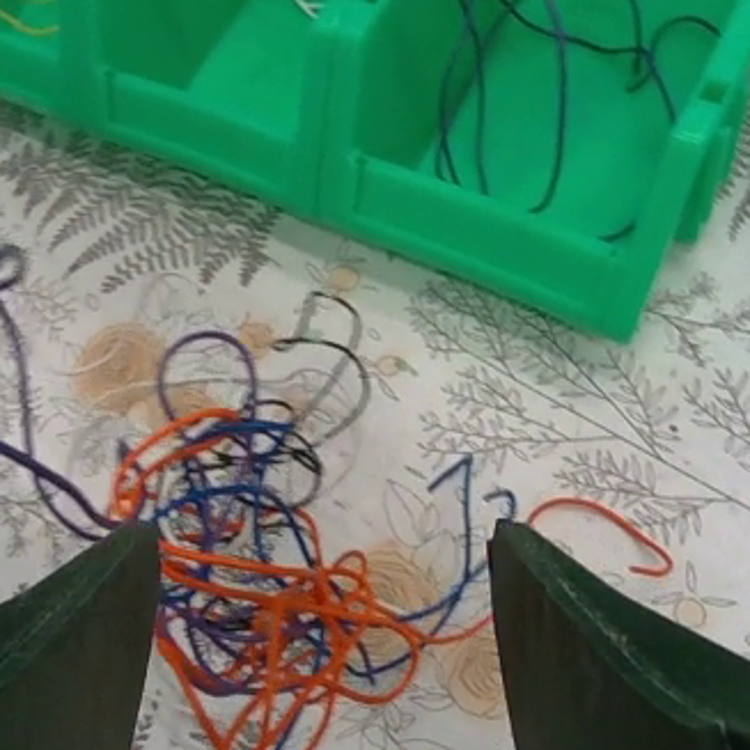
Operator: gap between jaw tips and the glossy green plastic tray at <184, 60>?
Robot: 309 mm
